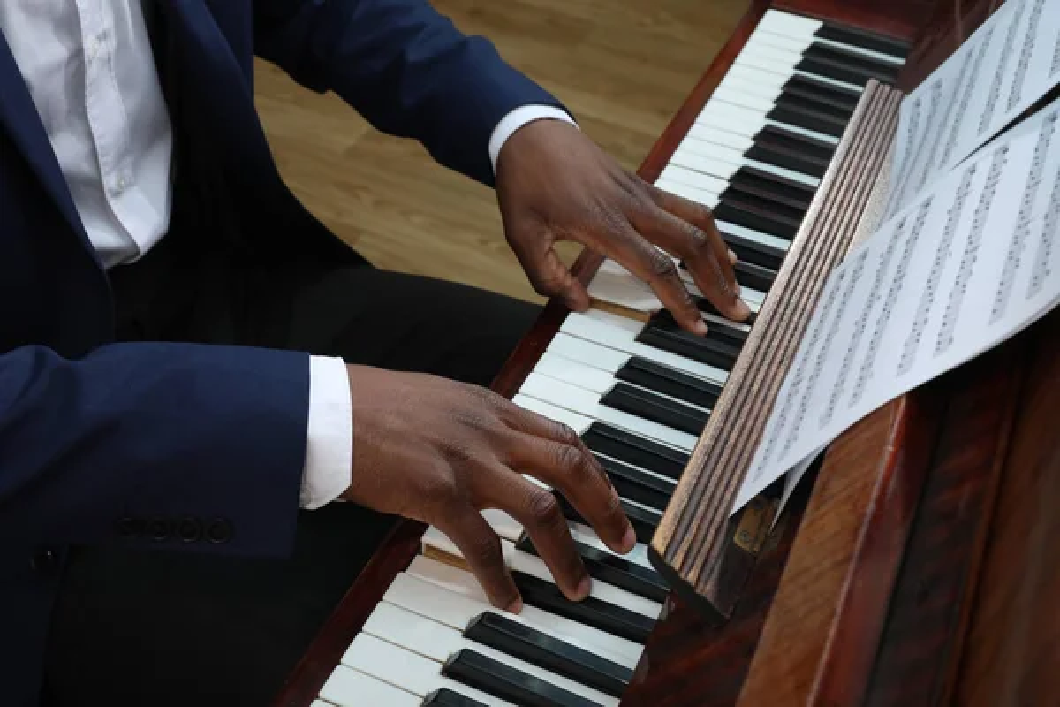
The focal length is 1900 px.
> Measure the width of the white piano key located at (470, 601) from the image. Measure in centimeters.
2.0
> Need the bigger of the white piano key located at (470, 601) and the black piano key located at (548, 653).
white piano key
